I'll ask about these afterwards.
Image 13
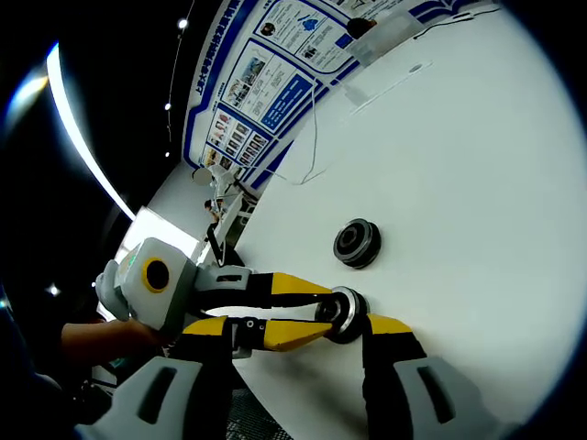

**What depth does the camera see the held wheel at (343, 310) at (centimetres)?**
12.3 cm

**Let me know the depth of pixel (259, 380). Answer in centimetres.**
16.9 cm

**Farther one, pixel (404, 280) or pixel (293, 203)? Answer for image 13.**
Pixel (293, 203)

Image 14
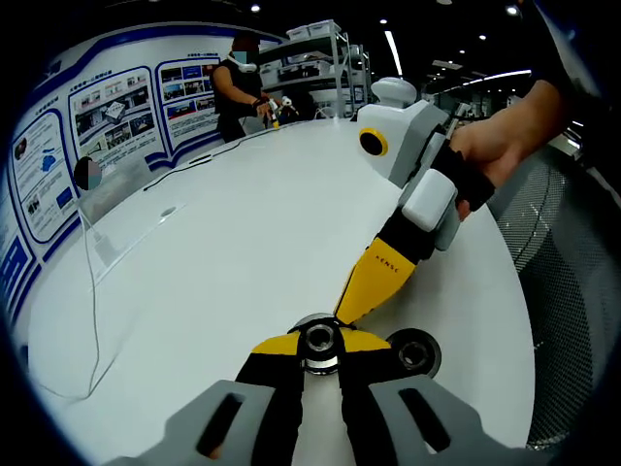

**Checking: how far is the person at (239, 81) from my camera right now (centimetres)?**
104.5 cm

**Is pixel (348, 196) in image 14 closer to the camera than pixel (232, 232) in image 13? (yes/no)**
Yes

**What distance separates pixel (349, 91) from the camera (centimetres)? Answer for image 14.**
246.0 cm

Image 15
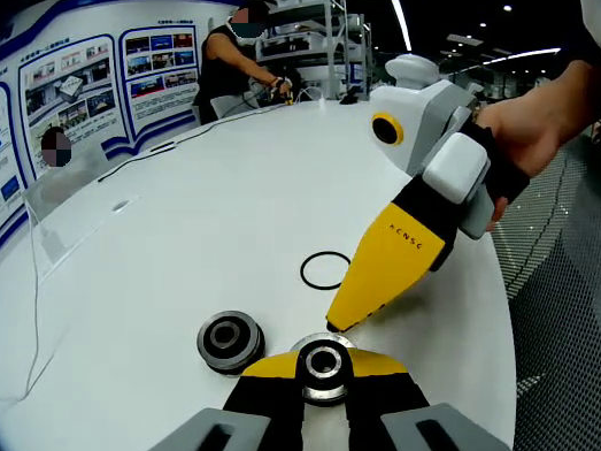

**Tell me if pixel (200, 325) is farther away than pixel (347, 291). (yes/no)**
Yes

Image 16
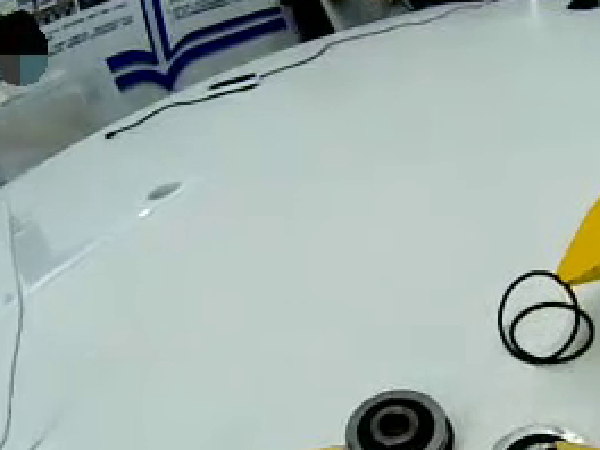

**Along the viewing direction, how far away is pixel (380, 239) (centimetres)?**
33.6 cm

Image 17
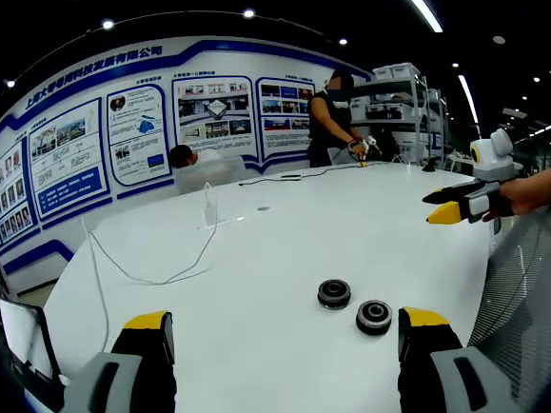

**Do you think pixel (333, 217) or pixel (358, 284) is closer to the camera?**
Pixel (358, 284)

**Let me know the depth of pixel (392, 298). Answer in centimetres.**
21.8 cm

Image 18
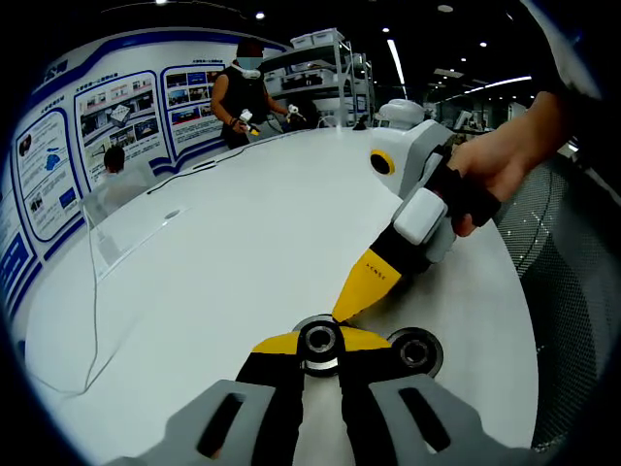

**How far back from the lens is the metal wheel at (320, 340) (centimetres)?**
12.2 cm

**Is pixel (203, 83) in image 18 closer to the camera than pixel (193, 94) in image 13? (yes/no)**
Yes

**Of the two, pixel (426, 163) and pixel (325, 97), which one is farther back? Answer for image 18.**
Pixel (325, 97)

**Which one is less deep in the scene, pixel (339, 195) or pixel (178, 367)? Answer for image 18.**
Pixel (178, 367)

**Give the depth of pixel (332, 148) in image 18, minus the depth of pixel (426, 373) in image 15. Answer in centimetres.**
60.3 cm

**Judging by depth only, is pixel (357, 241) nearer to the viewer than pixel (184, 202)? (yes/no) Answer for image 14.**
Yes

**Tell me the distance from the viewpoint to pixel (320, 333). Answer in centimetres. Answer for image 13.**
11.9 cm

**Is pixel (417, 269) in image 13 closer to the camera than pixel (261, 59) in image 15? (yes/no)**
Yes

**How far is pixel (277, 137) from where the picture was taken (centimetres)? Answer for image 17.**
255.9 cm

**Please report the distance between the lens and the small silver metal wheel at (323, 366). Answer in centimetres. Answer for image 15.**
11.8 cm

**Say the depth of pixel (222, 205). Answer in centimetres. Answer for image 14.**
34.2 cm

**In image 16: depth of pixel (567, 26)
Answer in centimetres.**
91.3 cm

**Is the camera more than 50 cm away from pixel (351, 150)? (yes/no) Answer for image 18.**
Yes

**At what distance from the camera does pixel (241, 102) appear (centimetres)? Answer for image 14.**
107.0 cm

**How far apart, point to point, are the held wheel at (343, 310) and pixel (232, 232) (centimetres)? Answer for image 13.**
224.4 cm

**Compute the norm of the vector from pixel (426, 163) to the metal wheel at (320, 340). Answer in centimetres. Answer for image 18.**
14.7 cm

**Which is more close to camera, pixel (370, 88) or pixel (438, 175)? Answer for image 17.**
Pixel (438, 175)

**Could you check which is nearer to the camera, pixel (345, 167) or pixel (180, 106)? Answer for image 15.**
Pixel (345, 167)

